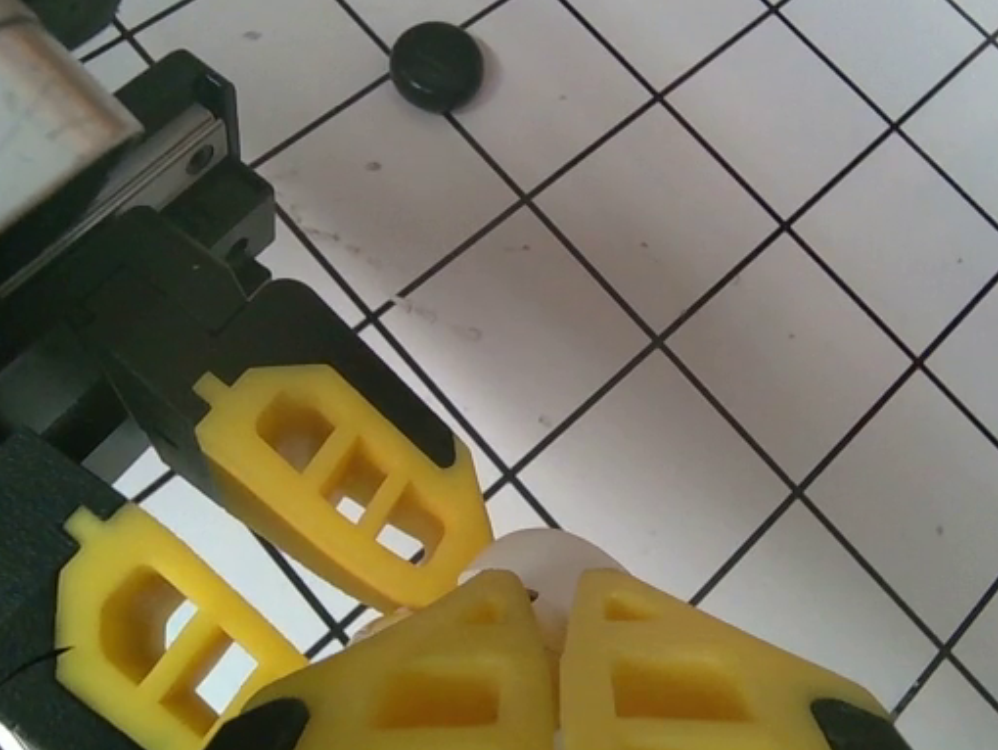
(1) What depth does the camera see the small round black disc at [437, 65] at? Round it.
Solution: 16 inches
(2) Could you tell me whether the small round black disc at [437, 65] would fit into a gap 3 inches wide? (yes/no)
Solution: yes
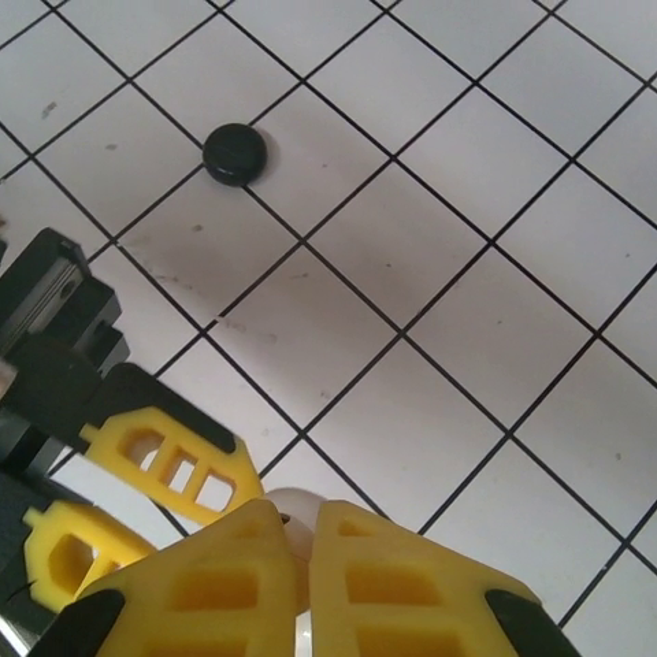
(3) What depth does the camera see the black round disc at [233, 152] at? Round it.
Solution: 16 inches
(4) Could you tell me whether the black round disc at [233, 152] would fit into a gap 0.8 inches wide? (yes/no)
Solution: no
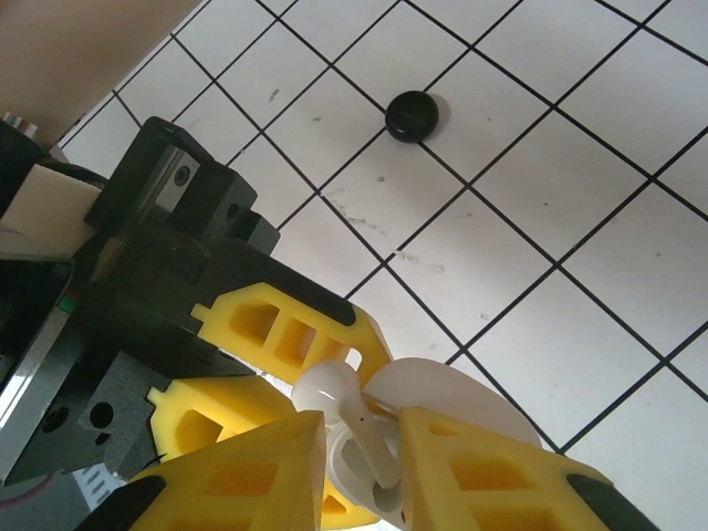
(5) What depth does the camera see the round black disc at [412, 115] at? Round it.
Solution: 15 inches
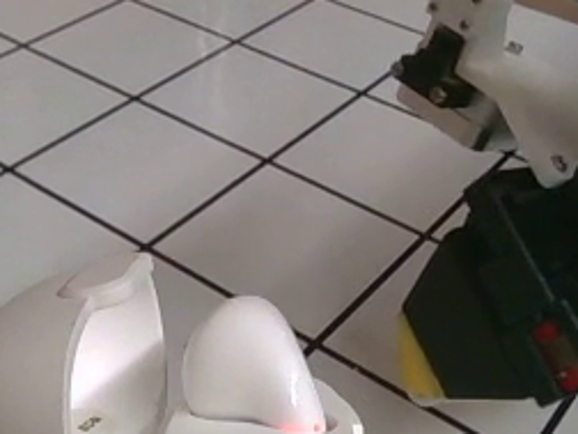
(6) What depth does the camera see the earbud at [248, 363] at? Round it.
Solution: 4 inches
